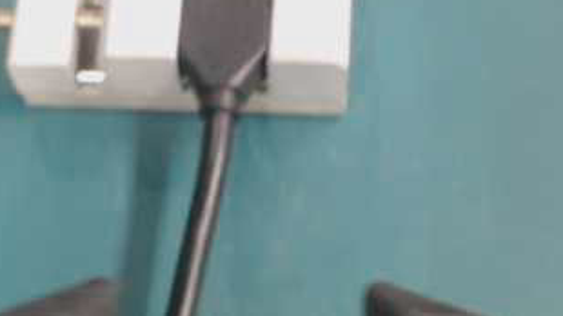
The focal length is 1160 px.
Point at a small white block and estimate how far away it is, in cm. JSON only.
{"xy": [44, 35], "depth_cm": 22.2}
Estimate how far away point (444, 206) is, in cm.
22.6
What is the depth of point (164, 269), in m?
0.223
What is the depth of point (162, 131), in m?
0.234
